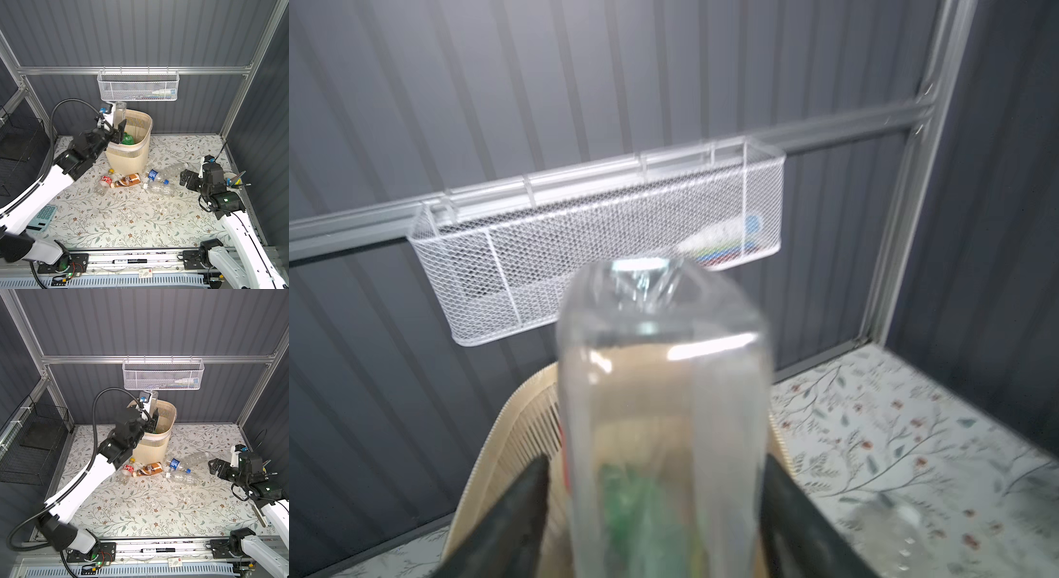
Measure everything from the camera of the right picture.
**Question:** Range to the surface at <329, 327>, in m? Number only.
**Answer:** 0.355

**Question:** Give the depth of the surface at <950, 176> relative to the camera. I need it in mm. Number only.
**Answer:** 600

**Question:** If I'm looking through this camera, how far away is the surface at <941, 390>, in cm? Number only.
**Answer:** 65.5

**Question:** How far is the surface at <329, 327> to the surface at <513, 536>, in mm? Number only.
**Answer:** 471

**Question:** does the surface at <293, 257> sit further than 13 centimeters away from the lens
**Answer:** yes

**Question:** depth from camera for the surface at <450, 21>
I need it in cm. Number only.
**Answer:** 29.8

